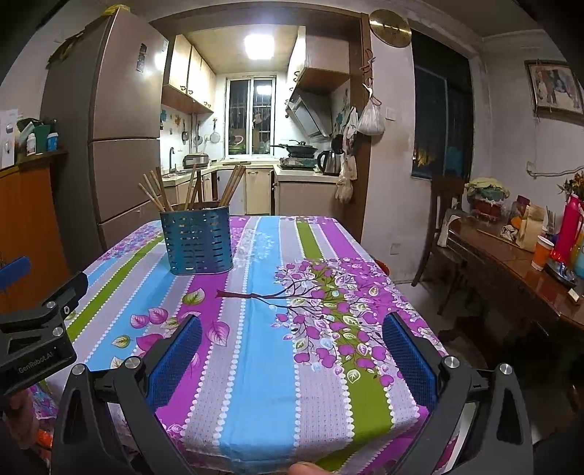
Does the spot at pixel column 157, row 387 sit beyond the 40 mm mark from the camera? Format: JSON
=> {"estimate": true}
Quick one: depth of the spot at pixel column 170, row 219, in mm? Format: JSON
=> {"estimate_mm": 397}
Guess how far the spot at pixel column 373, row 376 is from the lens. Answer in mm. Format: JSON
=> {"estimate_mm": 232}
Could you figure out which of the spot at pixel column 289, row 427 and the spot at pixel column 256, row 130 is farther away? Format: JSON
=> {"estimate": "spot at pixel column 256, row 130"}
